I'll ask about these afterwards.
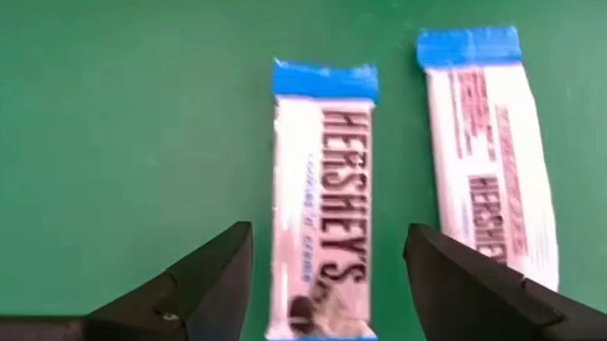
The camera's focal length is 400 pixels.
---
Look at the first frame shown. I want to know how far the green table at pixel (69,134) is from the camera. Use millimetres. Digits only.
123

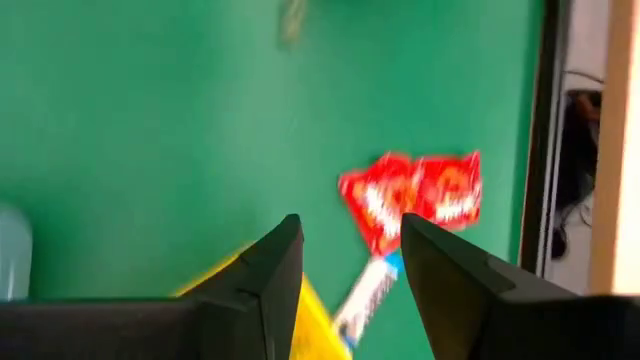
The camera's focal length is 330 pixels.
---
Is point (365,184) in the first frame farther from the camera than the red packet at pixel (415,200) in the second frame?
No

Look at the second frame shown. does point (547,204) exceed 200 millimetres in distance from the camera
Yes

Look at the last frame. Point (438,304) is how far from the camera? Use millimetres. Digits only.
80

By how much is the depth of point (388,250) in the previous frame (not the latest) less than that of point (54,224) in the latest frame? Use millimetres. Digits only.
90

